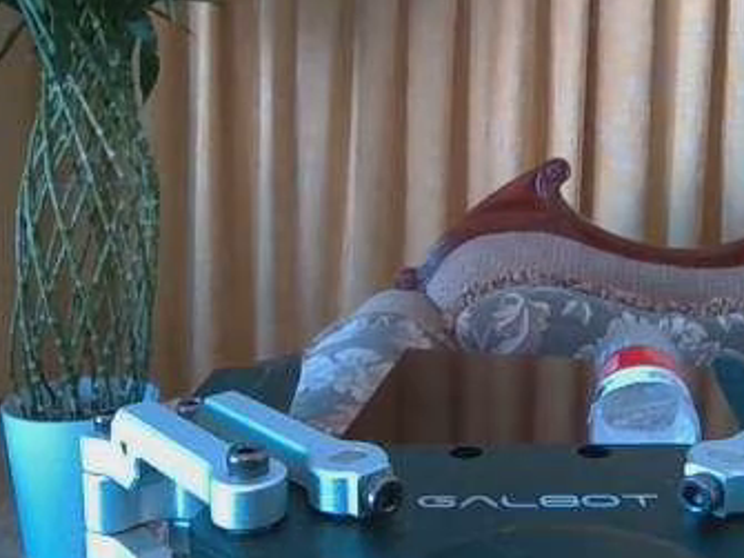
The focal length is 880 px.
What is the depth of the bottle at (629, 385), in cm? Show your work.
Actual size ~ 5.7 cm
Edge pixels: (596, 385), (687, 385)
Apparent size = 687 - 596 = 91 px
Depth = focal length * actual size / apparent size = 880 * 5.7 / 91 = 55.1 cm
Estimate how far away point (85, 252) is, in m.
1.941
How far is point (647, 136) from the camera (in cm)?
241.3
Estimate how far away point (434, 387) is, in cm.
67.8
